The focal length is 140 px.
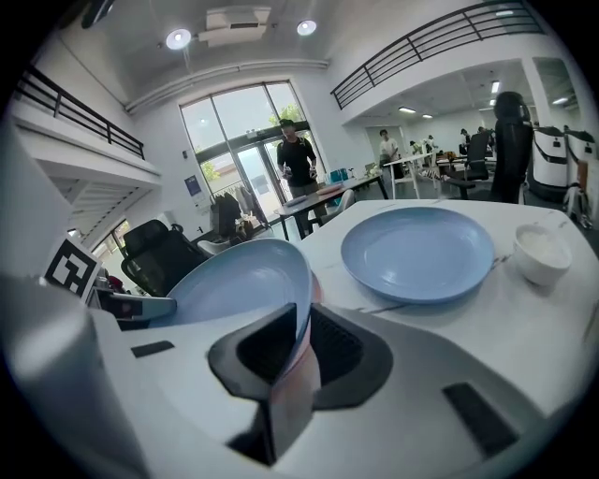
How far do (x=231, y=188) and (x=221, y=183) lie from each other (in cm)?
30.1

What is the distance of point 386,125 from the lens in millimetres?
4625

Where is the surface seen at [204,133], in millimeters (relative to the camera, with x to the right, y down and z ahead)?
(-2648, -2726, 2775)

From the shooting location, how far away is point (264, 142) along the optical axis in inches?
138.50

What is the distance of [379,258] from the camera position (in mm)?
233

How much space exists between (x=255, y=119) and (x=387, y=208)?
15.268ft

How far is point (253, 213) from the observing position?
3.54 metres

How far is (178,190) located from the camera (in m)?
2.66

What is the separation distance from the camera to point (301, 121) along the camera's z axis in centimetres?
376.0

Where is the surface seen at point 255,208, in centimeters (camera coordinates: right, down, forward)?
(-126.5, -73.0, 353.0)

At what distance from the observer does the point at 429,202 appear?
328 millimetres

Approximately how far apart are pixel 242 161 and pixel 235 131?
90.6 cm

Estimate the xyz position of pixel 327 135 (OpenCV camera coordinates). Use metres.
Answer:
(0.716, -3.217, 3.909)

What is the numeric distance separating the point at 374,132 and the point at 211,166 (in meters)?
5.92

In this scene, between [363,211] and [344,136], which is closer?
[363,211]

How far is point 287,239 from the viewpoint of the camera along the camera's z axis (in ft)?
5.37

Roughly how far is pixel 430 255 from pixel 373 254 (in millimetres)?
97

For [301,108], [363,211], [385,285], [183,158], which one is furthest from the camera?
[301,108]

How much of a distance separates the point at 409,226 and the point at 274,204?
4025 millimetres

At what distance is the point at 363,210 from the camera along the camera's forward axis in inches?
17.79

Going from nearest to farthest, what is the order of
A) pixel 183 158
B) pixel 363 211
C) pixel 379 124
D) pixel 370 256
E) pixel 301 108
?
pixel 370 256
pixel 363 211
pixel 183 158
pixel 301 108
pixel 379 124

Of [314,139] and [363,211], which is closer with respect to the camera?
[363,211]

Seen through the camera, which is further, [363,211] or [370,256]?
[363,211]
